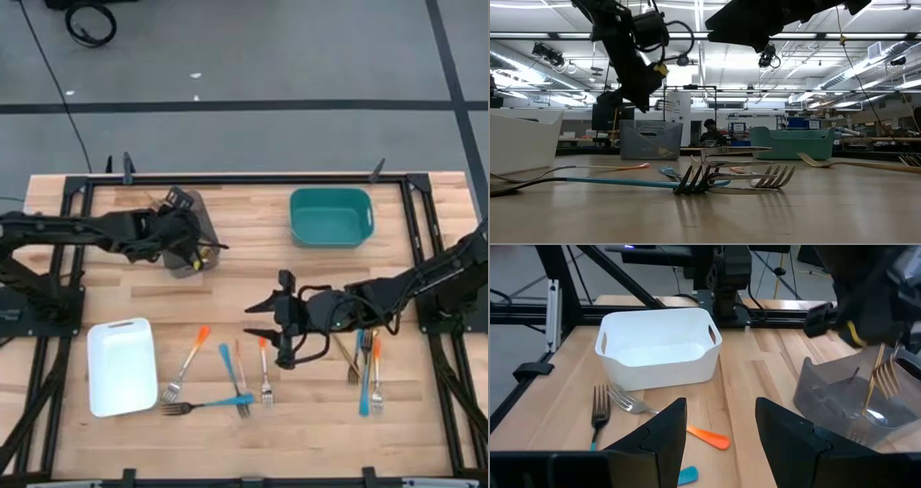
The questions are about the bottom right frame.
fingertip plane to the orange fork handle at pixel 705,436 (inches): 6.2
